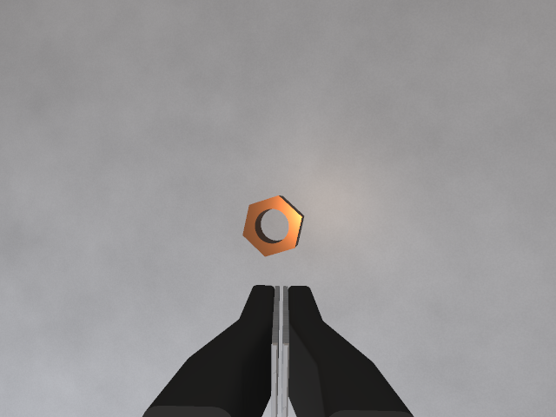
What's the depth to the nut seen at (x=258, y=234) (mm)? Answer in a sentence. That's 170 mm.
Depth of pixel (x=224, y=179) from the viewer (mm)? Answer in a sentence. Its depth is about 183 mm.
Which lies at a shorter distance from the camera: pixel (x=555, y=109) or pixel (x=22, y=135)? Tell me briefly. Pixel (x=555, y=109), it seems.
